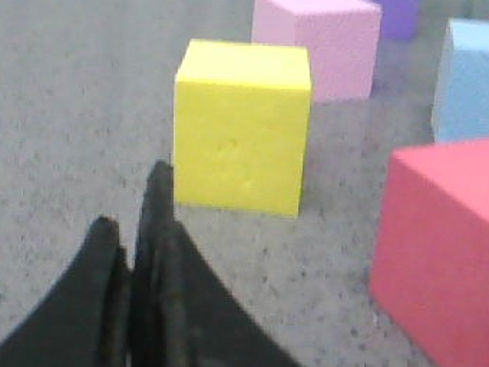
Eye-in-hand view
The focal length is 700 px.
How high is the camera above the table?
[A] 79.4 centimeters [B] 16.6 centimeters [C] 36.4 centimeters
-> B
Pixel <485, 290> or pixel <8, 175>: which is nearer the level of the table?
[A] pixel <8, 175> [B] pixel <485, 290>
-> A
